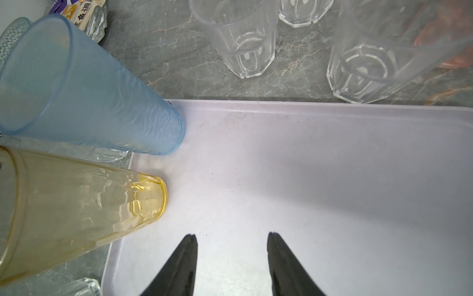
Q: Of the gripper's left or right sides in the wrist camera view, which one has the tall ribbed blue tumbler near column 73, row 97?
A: left
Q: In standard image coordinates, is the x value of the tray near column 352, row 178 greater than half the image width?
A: yes
